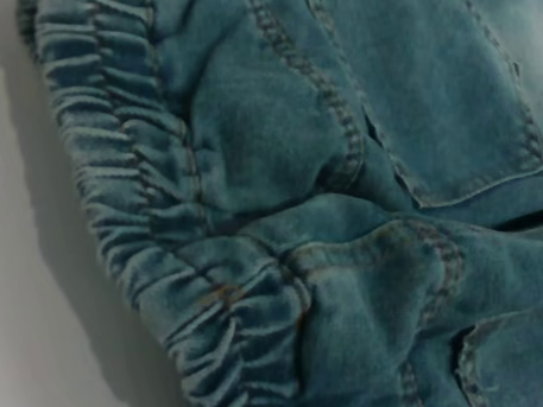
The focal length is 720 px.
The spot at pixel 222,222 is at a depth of 210 mm.
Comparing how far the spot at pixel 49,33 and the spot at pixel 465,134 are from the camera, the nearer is the spot at pixel 49,33.
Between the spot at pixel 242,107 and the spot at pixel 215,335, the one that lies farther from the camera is the spot at pixel 242,107.
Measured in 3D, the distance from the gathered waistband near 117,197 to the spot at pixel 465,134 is 168 mm.
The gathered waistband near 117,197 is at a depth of 197 mm.
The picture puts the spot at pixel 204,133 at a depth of 218 mm.
